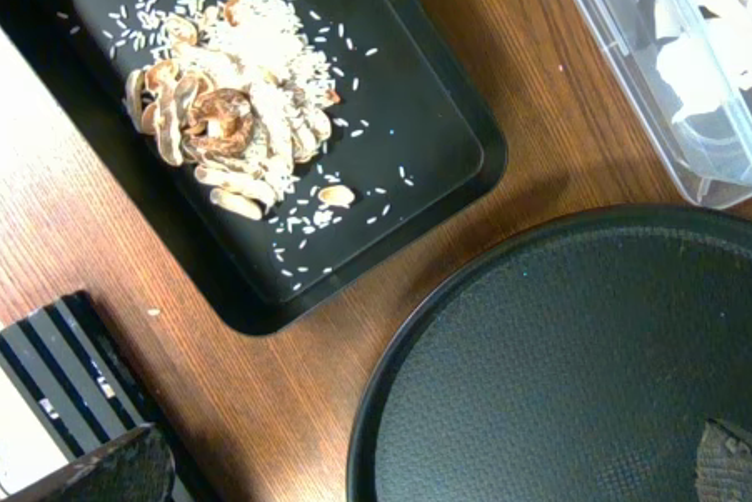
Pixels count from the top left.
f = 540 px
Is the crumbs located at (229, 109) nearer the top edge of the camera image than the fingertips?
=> yes
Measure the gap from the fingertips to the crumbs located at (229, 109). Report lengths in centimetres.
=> 27.0
